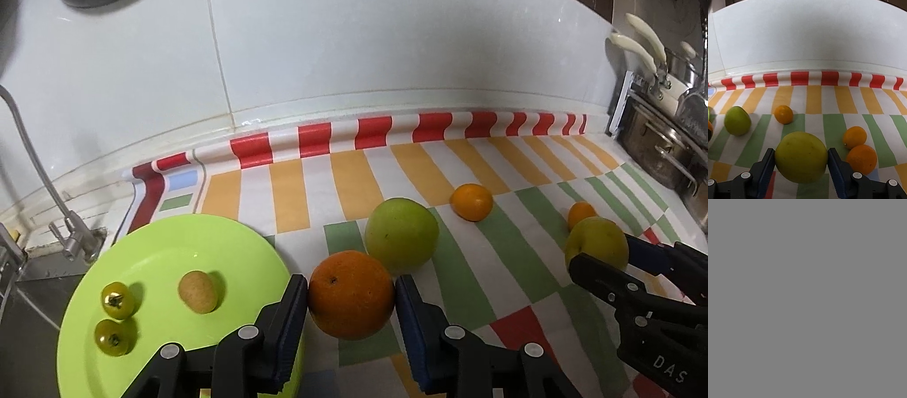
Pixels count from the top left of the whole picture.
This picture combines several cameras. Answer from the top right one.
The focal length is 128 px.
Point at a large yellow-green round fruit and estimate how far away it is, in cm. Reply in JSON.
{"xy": [801, 157], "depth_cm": 9.8}
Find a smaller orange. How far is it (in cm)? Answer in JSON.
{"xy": [854, 137], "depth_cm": 16.2}
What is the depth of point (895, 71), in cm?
28.3
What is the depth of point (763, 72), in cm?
30.8
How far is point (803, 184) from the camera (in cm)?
14.1
